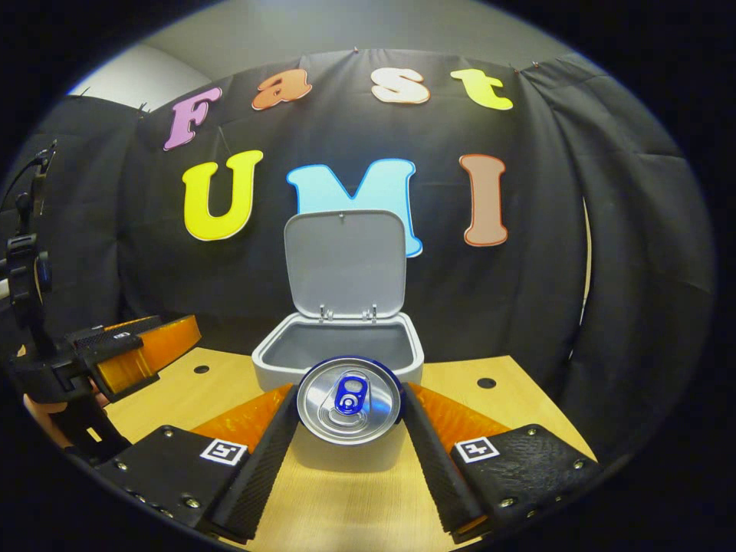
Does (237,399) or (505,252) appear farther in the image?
(505,252)

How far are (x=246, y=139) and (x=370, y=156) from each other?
0.39 metres

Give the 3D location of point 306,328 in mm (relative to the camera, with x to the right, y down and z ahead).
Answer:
(-103, 100, 391)

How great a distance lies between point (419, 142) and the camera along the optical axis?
559 mm

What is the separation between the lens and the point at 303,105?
0.55 meters

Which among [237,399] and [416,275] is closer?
[237,399]

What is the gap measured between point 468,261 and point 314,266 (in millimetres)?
436

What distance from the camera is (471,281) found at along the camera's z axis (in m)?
0.64

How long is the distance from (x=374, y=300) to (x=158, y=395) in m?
0.60

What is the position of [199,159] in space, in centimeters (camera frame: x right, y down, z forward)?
(-53.0, -43.6, 56.3)

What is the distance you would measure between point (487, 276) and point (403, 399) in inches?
23.74

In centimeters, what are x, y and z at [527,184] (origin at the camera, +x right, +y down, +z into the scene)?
(48.4, -31.4, 57.3)

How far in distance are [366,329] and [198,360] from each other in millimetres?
614

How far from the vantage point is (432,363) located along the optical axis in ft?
2.22

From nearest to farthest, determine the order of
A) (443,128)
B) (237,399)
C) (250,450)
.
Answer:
(250,450) < (237,399) < (443,128)

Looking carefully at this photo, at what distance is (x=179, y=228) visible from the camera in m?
0.59

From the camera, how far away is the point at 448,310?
2.126 feet

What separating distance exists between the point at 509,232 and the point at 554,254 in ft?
0.60

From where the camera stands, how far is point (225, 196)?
57.9 cm

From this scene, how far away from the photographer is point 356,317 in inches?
15.69

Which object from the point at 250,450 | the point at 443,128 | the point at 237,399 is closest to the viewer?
the point at 250,450

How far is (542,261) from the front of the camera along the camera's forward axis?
610 millimetres

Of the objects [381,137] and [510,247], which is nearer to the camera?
[381,137]
